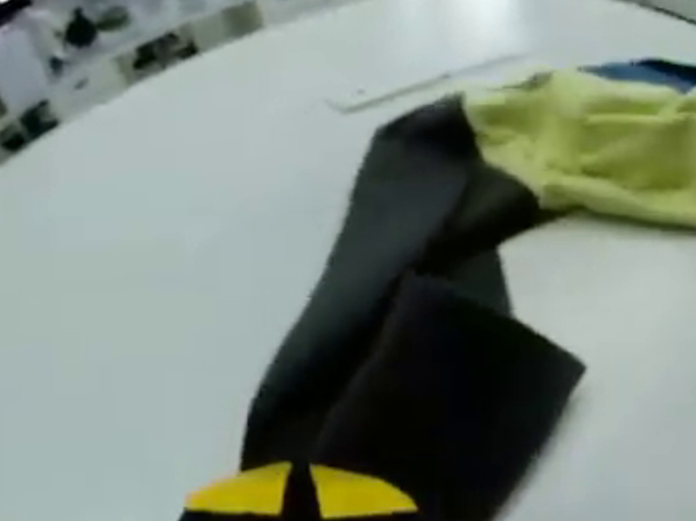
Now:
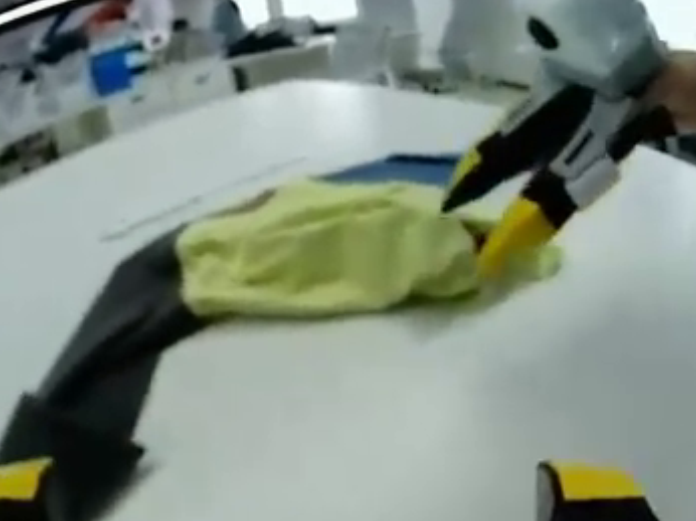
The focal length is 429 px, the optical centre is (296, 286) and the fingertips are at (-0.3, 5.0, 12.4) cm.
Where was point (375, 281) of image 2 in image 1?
out of view
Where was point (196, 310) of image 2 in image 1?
[539, 197]
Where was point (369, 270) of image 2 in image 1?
out of view
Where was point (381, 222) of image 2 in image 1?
out of view
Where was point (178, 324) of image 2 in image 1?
[509, 214]
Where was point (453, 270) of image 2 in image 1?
out of view
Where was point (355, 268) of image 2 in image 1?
out of view
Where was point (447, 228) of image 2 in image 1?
out of view
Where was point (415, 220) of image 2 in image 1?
out of view
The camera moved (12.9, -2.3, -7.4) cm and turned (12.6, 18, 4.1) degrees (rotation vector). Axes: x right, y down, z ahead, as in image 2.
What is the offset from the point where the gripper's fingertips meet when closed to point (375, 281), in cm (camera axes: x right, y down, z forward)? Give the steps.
Match in image 1: out of view, so can't triangulate
Depth ≈ 29.5 cm
Right of the camera = (x − centre x) × depth / focal length = (375 − 296) × 29.5 / 429 = 5.4 cm
Down from the camera = (y − centre y) × depth / focal length = (281 − 286) × 29.5 / 429 = -0.3 cm
From the fingertips = (right, down, depth) − fingertips = (5.4, -0.3, 29.5) − (-0.3, 5.0, 12.4) = (5.7, -5.3, 17.1) cm
If I closed now, would that point be between the fingertips? no
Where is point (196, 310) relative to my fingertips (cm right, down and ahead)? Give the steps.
Match in image 1: (539, 197)
Lens distortion: too large to triangulate
Depth ≈ 30.6 cm
Right of the camera ≈ -7.3 cm
Down from the camera ≈ 1.8 cm
From the fingertips = (right, down, depth) − fingertips = (-7.3, 1.8, 30.6) − (-0.3, 5.0, 12.4) = (-7.0, -3.2, 18.2) cm
If I closed now, would that point be between the fingertips? no
